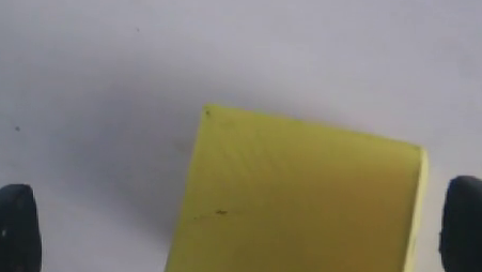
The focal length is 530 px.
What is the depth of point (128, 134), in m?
0.227
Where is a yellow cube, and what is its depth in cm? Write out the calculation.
Pixel: (292, 254)
Opposite edges: (180, 219), (411, 262)
Size in the image = √((411 - 180)² + (262 - 219)²) = 235 px
Real size ≈ 5.9 cm
Distance = focal length · real size / size in the image = 530 · 5.9 / 235 = 13.3 cm
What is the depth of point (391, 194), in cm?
12.6
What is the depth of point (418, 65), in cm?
19.1
